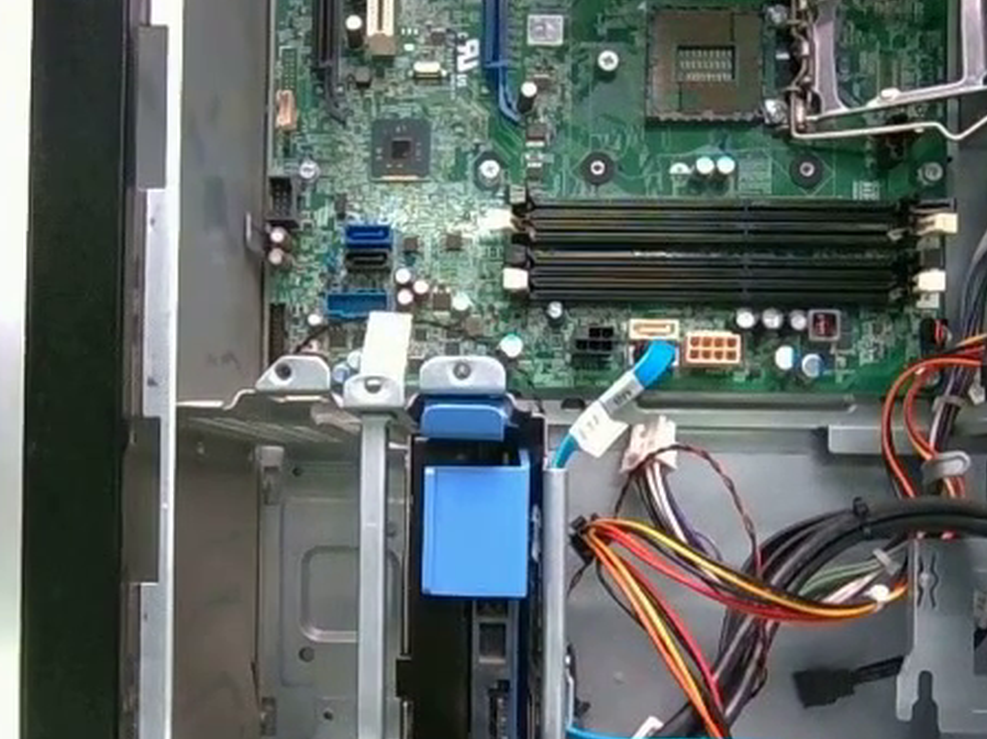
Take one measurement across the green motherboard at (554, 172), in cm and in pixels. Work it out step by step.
Physical size ≈ 24.2 cm
Edges: (271, 172), (946, 172)
Apparent size = 946 - 271 = 675 px
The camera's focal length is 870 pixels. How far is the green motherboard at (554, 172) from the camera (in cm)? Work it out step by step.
Depth = focal length · physical size / apparent size = 870 · 24.2 / 675 = 31.2 cm
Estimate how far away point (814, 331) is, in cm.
30.5
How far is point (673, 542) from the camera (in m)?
0.26
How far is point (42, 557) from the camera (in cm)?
16.2
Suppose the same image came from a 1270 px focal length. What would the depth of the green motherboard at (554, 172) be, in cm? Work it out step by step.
Depth = focal length · physical size / apparent size = 1270 · 24.2 / 675 = 45.5 cm
